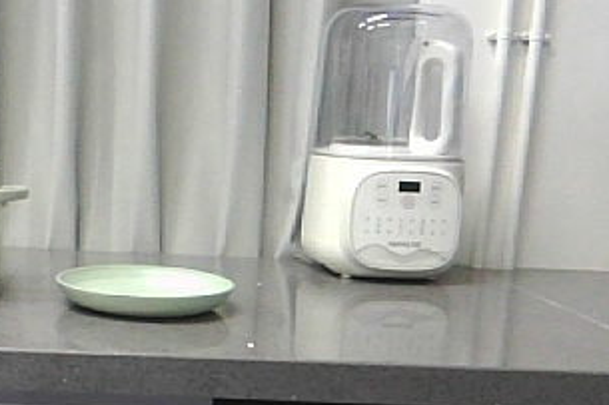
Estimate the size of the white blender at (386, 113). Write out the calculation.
Real span ≈ 35.9 cm
Opposite edges: (377, 275), (393, 6)
Span in the image = √((393 - 377)² + (275 - 6)²) = 269 px
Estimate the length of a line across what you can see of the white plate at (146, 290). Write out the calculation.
Real span ≈ 18.1 cm
Opposite edges: (62, 290), (232, 290)
Span in the image = 232 - 62 = 170 px
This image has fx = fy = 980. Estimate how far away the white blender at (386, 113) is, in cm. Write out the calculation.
Depth = focal length × real span / span in the image = 980 × 35.9 / 269 = 130.8 cm
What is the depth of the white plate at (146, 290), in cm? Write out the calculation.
Depth = focal length × real span / span in the image = 980 × 18.1 / 170 = 104.3 cm
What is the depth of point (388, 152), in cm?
132.2
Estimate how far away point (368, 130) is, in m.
1.410
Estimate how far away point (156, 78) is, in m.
1.441
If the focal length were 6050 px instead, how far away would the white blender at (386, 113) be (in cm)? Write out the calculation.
Depth = focal length × real span / span in the image = 6050 × 35.9 / 269 = 807.4 cm
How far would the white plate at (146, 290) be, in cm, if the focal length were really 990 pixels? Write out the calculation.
Depth = focal length × real span / span in the image = 990 × 18.1 / 170 = 105.4 cm
